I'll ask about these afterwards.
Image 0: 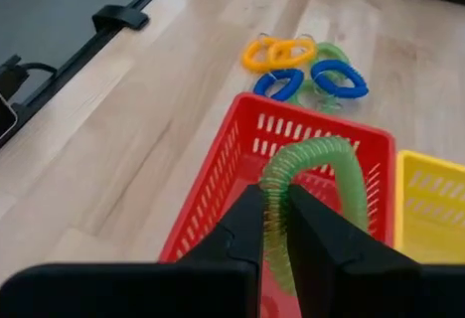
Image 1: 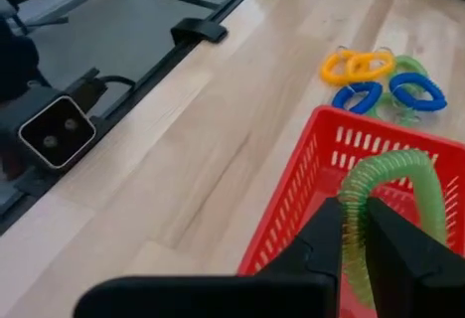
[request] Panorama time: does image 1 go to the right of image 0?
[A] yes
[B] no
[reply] [B] no
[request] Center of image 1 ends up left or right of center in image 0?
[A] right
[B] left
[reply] [B] left
